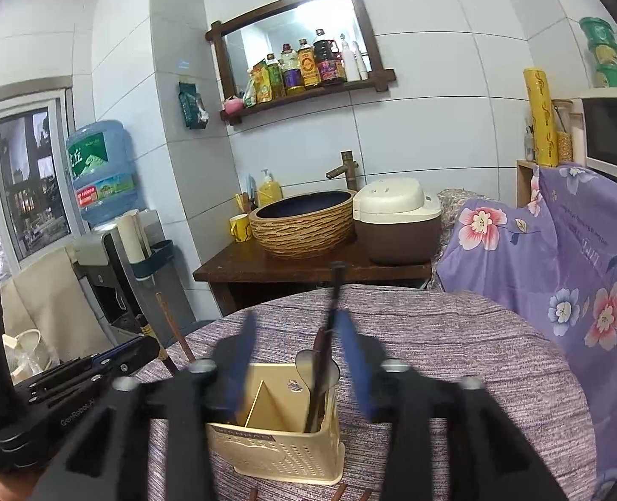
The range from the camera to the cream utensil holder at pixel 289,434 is 145 mm.
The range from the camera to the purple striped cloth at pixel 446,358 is 334 mm.
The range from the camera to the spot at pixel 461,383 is 72 mm.
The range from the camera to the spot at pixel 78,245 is 737 mm.
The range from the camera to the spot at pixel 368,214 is 611 mm.
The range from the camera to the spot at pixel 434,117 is 848 mm.
